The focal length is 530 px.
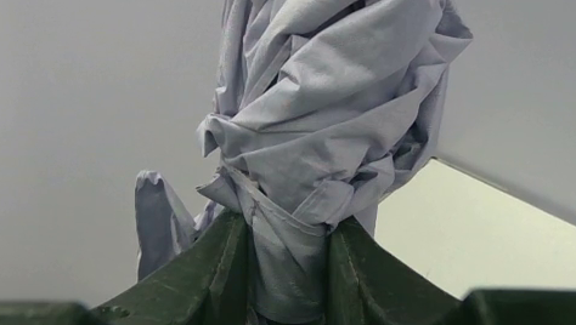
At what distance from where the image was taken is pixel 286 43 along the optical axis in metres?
0.111

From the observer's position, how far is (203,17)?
756 mm

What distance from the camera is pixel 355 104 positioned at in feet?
0.358

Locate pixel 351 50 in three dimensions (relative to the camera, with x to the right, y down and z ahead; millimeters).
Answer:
(13, -22, 103)

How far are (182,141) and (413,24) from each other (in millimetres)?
728

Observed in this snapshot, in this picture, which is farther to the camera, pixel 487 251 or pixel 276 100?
pixel 487 251

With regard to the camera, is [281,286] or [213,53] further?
[213,53]

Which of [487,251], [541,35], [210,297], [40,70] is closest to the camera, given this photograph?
[210,297]

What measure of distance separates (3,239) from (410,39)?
776 millimetres

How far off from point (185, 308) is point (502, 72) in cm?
66.6

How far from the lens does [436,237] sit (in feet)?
2.718

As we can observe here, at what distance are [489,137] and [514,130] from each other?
63mm

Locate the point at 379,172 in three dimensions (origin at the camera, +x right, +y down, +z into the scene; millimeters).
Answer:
(20, 2, 117)

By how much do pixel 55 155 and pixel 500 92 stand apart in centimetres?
61.2

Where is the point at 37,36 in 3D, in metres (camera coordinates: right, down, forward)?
(-0.321, -0.161, 0.673)

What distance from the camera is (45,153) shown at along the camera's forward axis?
72.7 centimetres

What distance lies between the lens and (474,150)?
84.0 centimetres

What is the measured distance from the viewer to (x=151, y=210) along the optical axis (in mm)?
140

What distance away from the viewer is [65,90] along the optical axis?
2.329 feet

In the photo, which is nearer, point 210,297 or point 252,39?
point 210,297

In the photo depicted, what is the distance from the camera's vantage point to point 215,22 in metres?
0.767

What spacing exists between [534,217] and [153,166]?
57.1 cm

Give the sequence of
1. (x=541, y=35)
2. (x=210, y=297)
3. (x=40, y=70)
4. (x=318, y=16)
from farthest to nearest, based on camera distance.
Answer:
(x=40, y=70), (x=541, y=35), (x=318, y=16), (x=210, y=297)
